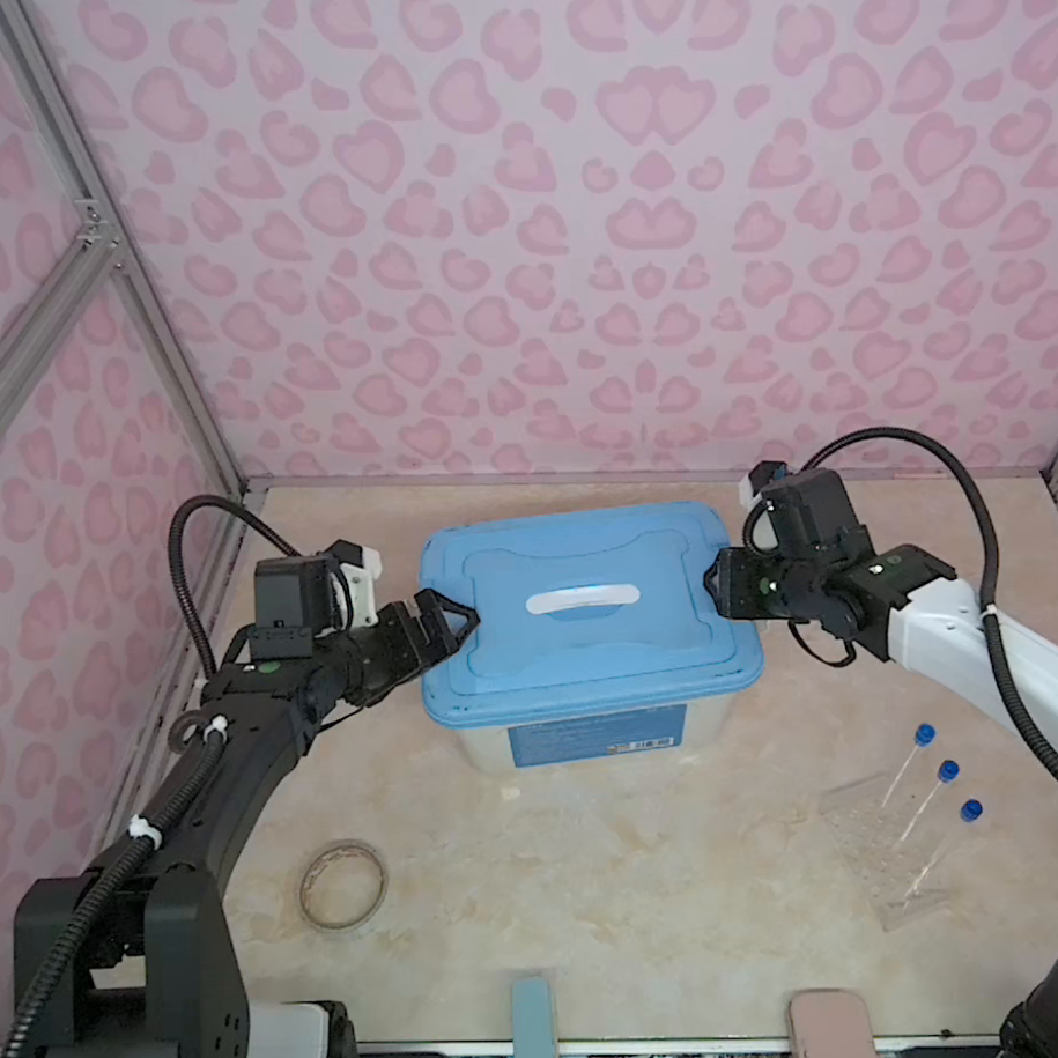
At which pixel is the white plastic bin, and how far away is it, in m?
(685, 726), 0.911 m
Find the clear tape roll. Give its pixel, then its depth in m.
(343, 842), 0.893 m
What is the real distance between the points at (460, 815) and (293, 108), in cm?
75.1
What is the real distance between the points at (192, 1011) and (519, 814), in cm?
52.0
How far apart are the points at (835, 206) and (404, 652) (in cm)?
67.8
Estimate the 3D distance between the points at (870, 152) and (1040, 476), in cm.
58.0
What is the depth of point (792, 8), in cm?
82.5
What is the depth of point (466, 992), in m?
0.811
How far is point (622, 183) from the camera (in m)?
0.950
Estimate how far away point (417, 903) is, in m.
0.863
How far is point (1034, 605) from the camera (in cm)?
109.6
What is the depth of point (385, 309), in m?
1.059
